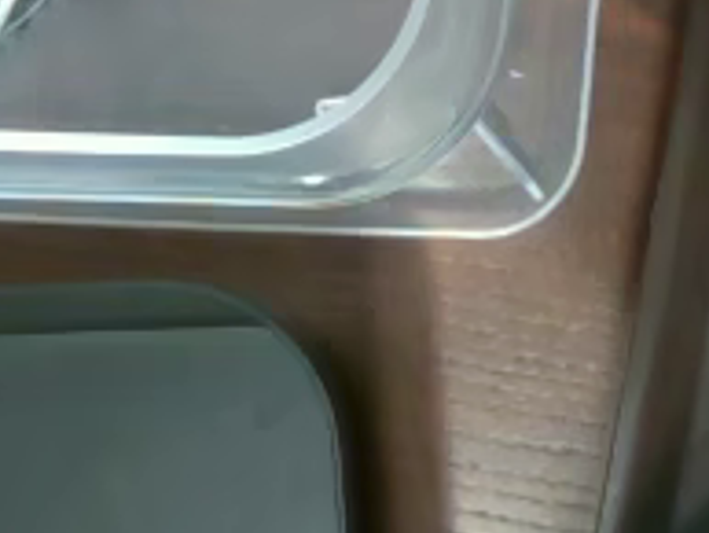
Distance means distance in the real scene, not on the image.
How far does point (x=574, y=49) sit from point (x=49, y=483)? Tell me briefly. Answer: Straight-line distance, point (x=49, y=483) to point (x=574, y=49): 12.2cm.
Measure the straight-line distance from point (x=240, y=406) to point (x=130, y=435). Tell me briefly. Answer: The 3D distance between point (x=240, y=406) and point (x=130, y=435) comes to 2.1cm.
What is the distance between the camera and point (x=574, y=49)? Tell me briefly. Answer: The range from the camera to point (x=574, y=49) is 21.2cm.
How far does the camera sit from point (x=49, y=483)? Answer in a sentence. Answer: Relative to the camera, point (x=49, y=483) sits at a depth of 23.5cm.
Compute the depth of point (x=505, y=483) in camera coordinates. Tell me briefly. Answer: Looking through the camera, point (x=505, y=483) is about 21.7cm away.
